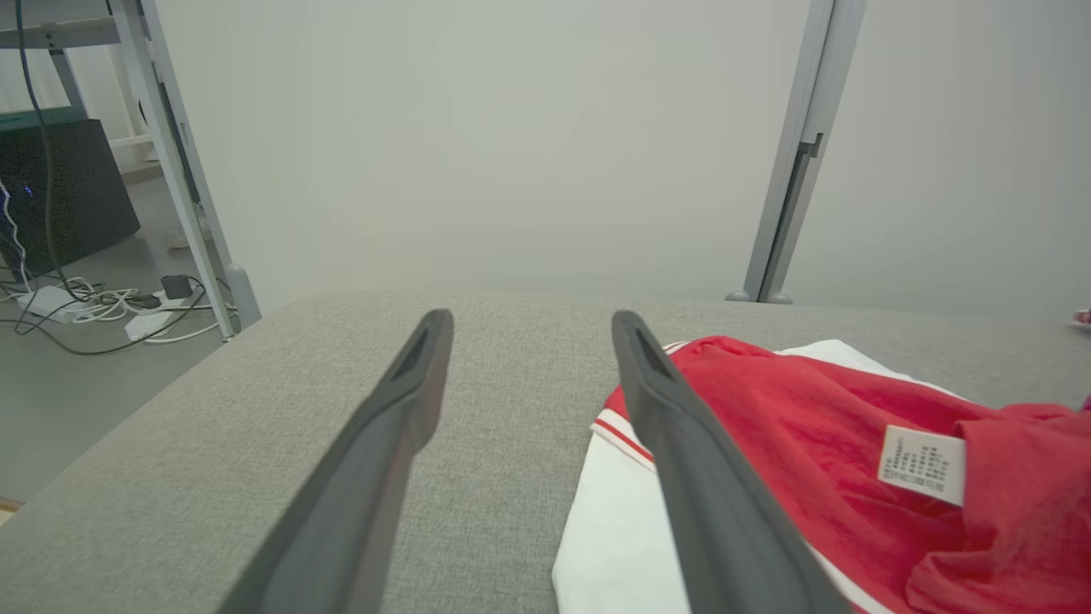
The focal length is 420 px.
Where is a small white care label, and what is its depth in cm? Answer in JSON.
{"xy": [922, 461], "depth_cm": 16.7}
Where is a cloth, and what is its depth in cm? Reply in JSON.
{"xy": [930, 555], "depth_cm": 15.9}
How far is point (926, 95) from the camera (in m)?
0.55
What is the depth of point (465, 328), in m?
0.38
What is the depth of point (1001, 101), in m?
0.54
